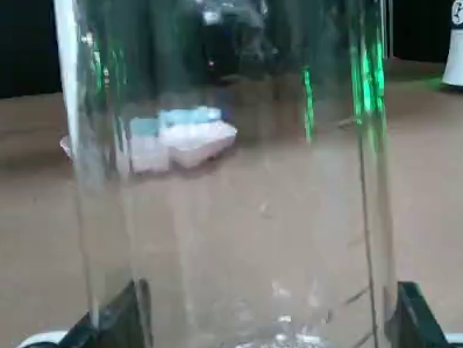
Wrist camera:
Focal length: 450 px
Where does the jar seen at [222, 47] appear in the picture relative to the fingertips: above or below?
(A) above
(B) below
A
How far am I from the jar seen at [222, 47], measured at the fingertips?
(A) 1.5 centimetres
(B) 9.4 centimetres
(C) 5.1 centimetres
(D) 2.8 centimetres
B
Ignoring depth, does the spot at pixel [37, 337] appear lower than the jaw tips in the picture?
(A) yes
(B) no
A
